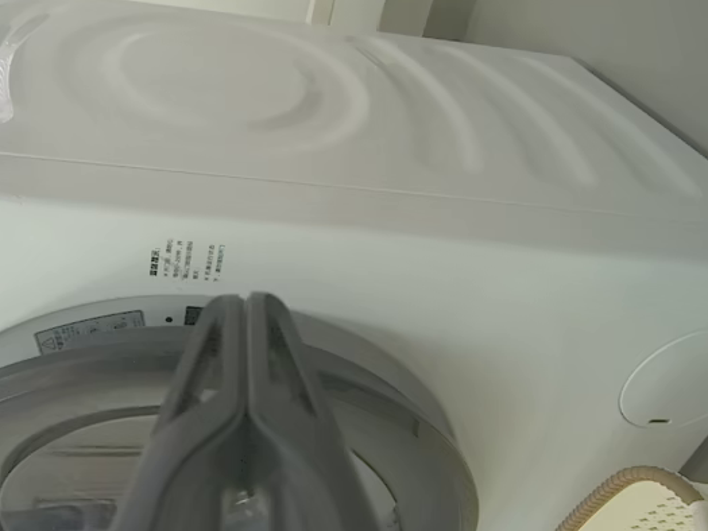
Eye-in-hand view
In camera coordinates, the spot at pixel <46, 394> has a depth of 39.6cm.
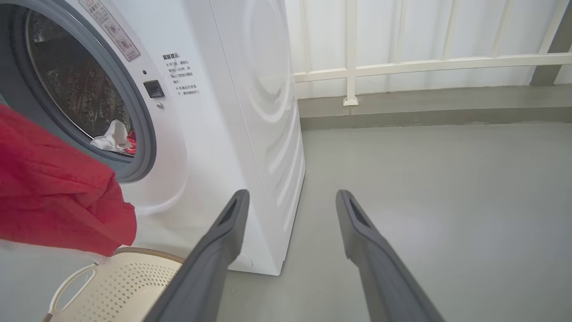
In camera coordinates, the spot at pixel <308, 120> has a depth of 113.5cm.
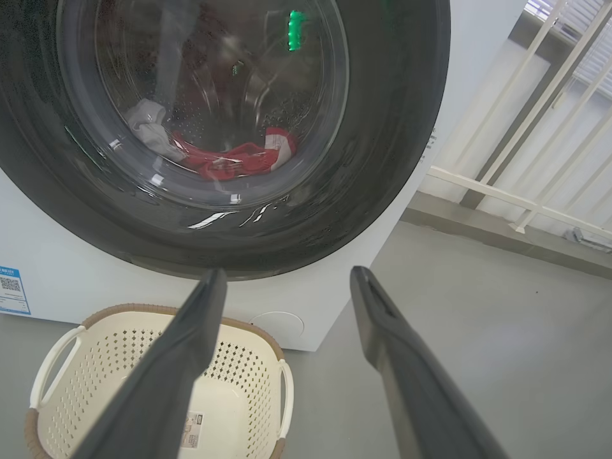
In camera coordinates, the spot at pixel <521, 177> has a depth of 164.0cm.
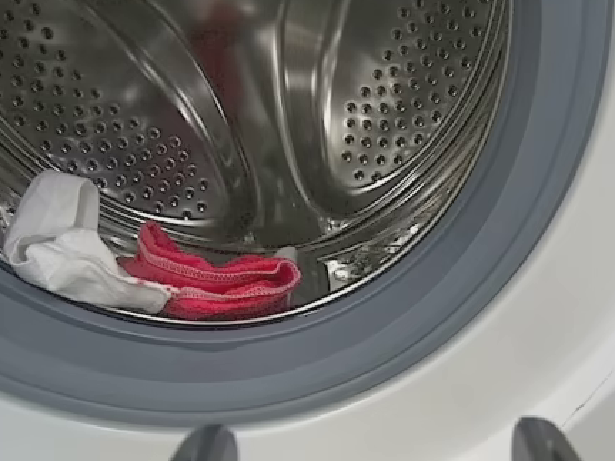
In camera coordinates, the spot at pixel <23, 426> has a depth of 34.3cm.
